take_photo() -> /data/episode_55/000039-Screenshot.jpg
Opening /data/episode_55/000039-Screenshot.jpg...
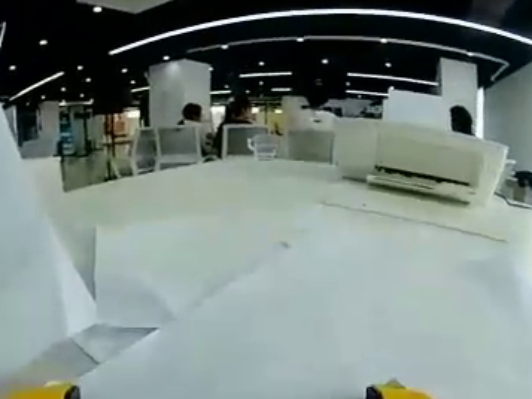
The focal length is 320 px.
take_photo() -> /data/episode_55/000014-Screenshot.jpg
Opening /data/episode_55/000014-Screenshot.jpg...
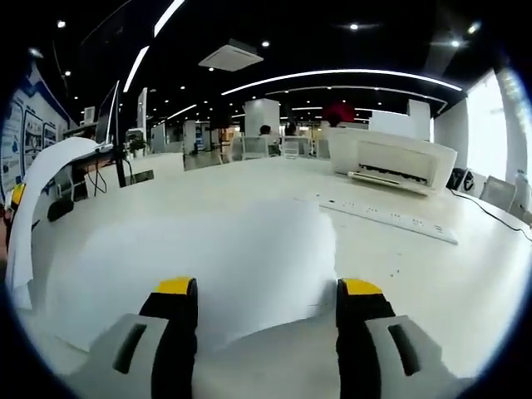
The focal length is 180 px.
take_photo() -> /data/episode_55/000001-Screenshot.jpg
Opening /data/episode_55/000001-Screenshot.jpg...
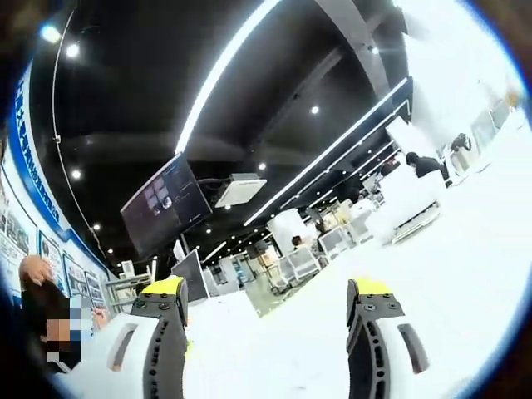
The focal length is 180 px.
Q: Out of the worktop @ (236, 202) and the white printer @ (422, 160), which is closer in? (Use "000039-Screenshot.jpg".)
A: the worktop
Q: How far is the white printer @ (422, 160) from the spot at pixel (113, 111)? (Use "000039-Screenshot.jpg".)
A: approx. 4.740 meters
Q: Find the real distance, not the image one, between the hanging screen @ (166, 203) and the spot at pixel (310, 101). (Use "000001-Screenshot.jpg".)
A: approx. 2.847 meters
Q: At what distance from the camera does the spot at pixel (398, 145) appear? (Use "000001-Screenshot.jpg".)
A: approx. 3.942 meters
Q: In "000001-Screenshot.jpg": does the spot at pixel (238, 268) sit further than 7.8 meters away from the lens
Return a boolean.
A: false
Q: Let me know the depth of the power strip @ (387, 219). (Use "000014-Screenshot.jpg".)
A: approx. 0.216 meters
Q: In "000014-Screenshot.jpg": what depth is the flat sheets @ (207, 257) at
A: approx. 0.145 meters
